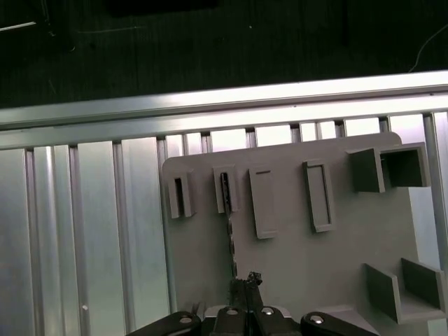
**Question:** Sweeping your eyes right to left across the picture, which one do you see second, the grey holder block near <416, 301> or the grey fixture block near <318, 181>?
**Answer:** The grey fixture block.

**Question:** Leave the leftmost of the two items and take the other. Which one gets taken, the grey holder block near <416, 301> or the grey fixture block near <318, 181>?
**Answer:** The grey holder block.

